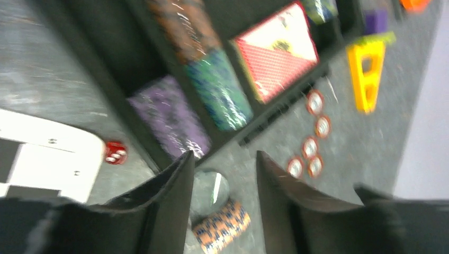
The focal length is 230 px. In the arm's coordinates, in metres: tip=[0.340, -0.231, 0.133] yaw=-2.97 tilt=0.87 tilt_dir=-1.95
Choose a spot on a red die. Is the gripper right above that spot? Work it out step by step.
Red die: at (116, 148)
Going straight down, the gripper lands at: (194, 142)
Offset right in the image ≈ -0.052 m
Offset up in the image ≈ -0.013 m
Image right, in the arm's axes = (cos(yaw), sin(yaw)) = (cos(-2.97), sin(-2.97)) = (-0.985, -0.171)
Image up, in the arm's axes = (-sin(yaw), cos(yaw)) = (0.171, -0.985)
Move = offset right × image right + offset up × image up = -0.052 × (-0.985, -0.171) + (-0.013) × (0.171, -0.985) = (0.049, 0.022) m
New position = tip + move = (0.340, -0.231) + (0.049, 0.022) = (0.389, -0.209) m
Distance to move = √(0.049² + 0.022²) = 0.054 m
Lined up (within 0.02 m)? 0.054 ≥ 0.02, so no
